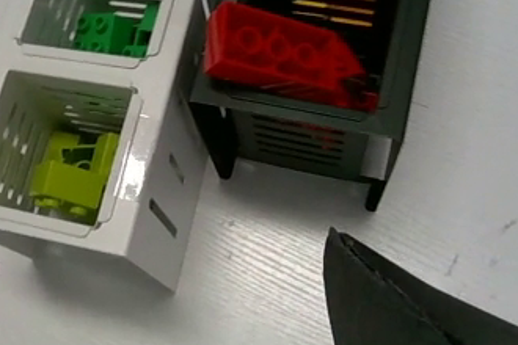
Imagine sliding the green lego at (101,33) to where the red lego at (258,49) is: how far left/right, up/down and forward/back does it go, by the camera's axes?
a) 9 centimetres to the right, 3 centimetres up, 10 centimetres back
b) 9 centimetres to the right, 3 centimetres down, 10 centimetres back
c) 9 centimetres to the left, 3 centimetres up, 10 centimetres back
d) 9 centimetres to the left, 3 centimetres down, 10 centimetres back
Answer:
b
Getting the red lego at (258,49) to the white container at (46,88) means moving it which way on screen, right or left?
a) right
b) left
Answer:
b
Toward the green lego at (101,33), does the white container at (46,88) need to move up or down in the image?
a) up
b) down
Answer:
a
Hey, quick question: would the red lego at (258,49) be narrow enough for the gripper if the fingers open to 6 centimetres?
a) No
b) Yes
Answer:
b
